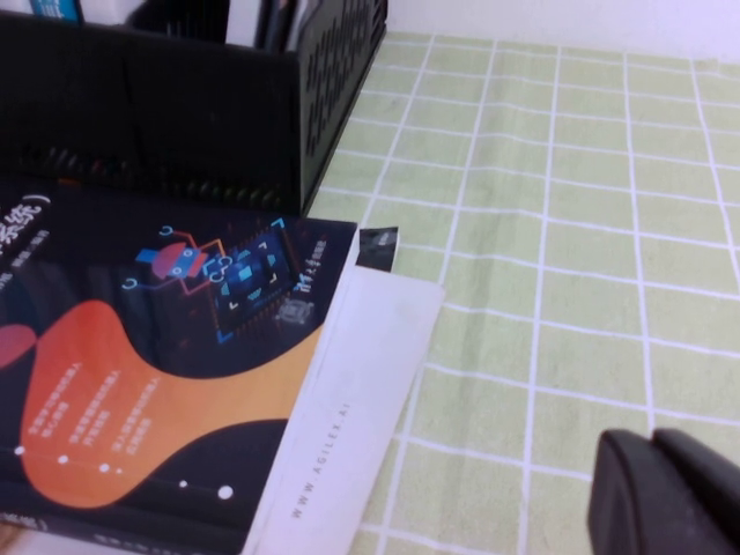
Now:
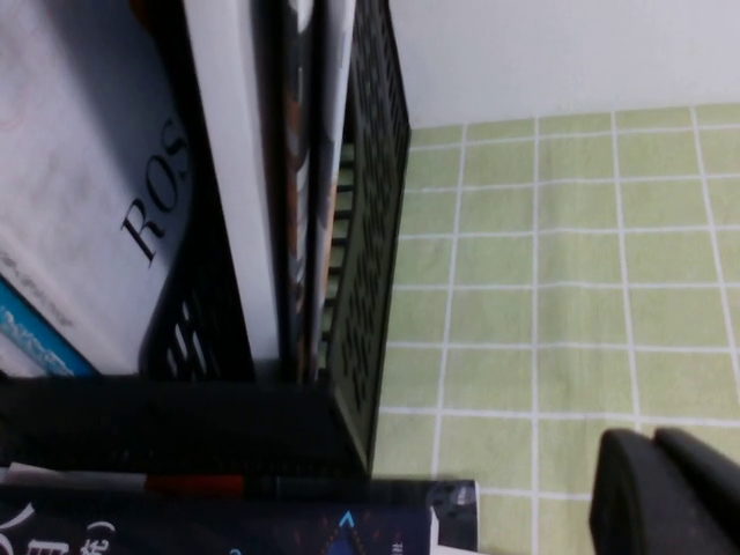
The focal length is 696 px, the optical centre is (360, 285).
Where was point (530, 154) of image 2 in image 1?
[486, 59]
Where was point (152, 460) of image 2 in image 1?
[100, 163]
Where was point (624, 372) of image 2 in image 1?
[540, 192]
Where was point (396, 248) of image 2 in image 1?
[358, 93]
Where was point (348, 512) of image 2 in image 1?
[280, 219]
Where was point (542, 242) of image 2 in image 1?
[486, 110]
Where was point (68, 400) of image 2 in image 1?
[50, 43]
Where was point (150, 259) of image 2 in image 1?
out of view
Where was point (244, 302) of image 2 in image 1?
out of view
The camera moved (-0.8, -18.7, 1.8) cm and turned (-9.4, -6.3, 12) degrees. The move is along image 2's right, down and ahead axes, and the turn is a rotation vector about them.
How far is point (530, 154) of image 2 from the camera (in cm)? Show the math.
Match in image 1: (486, 59)
Lens distortion: small
Without the rotation = (486, 59) rotated by (9.4, 6.3, -12) degrees = (511, -115)
Parallax in y = -115 − 154 = -269 px
Pixels from centre = -115 − 285 = -400 px
Depth = (focal length × move down − pixels from centre × move ahead) / parallax = (696 × (-18.7) − (-400) × 1.8) / (-269) = (-13015.2 − (-720)) / (-269) = -12295.2 / (-269) = 45.7 cm
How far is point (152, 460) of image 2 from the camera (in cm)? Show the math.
Match in image 1: (100, 163)
Lens distortion: small
Without the rotation = (100, 163) rotated by (9.4, 6.3, -12) degrees = (145, 98)
Parallax in y = 98 − 460 = -362 px
Pixels from centre = 98 − 285 = -187 px
Depth = (focal length × move down − pixels from centre × move ahead) / parallax = (696 × (-18.7) − (-187) × 1.8) / (-362) = (-13015.2 − (-336.6)) / (-362) = -12678.6 / (-362) = 35.0 cm
